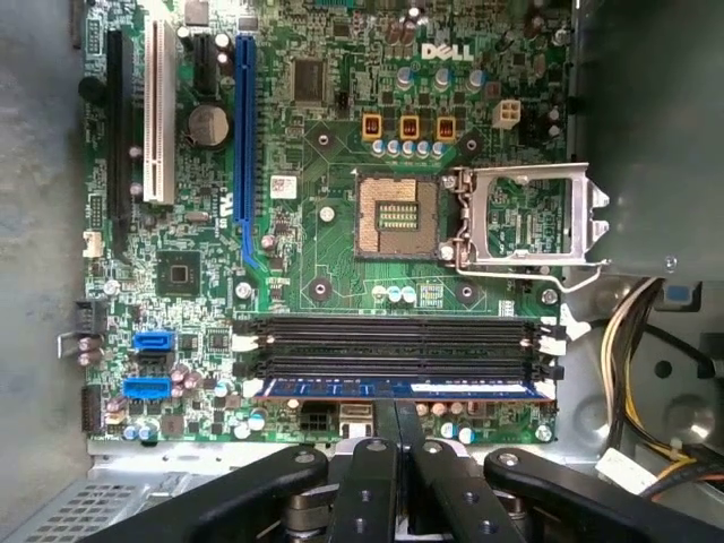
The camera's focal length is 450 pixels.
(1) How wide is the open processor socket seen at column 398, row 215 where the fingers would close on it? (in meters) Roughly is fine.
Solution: The true width of the open processor socket seen at column 398, row 215 is 0.04 meters.
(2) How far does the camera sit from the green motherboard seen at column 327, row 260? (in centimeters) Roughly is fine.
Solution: Measured from the camera, the green motherboard seen at column 327, row 260 is 23 centimeters away.
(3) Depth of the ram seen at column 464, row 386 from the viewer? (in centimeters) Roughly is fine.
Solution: The depth of the ram seen at column 464, row 386 is 22 centimeters.
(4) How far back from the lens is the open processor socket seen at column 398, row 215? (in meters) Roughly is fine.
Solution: From the lens, the open processor socket seen at column 398, row 215 is about 0.23 meters away.
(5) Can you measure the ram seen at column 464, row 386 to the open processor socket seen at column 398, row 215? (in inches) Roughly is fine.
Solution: Taking depth into account, the ram seen at column 464, row 386 and the open processor socket seen at column 398, row 215 are 4 inches apart.
